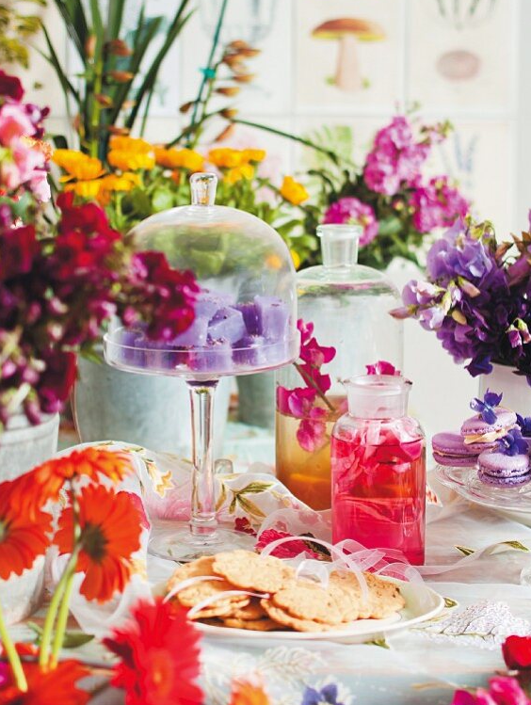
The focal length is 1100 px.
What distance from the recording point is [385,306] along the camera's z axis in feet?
4.64

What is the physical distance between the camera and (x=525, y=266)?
47.2 inches

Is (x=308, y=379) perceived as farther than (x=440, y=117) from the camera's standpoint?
No

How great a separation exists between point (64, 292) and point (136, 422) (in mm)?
758

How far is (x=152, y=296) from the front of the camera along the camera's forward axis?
2.43 ft

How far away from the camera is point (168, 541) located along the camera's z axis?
1154mm

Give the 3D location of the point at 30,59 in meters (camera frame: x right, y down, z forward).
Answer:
(-0.66, -0.82, 3.02)

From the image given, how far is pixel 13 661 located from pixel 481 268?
0.69m

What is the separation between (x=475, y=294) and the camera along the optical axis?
1.20 metres

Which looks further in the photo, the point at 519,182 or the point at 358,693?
the point at 519,182

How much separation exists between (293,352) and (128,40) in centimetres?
212

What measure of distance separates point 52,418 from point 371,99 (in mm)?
2387

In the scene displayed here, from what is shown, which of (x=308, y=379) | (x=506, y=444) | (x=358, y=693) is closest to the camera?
(x=358, y=693)

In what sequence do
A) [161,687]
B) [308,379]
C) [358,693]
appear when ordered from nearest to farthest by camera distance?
[161,687]
[358,693]
[308,379]

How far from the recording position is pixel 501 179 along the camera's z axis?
10.4ft

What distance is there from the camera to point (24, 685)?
0.73 meters

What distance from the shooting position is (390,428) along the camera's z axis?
1071 millimetres

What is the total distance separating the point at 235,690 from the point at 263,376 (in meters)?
1.01

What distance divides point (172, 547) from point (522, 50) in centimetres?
239

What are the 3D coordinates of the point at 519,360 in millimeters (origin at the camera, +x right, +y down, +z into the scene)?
(277, 8, 1206)

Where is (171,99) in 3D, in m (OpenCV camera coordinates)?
(-0.27, -0.72, 3.09)

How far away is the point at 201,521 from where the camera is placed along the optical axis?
45.6 inches

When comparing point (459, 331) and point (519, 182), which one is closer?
point (459, 331)
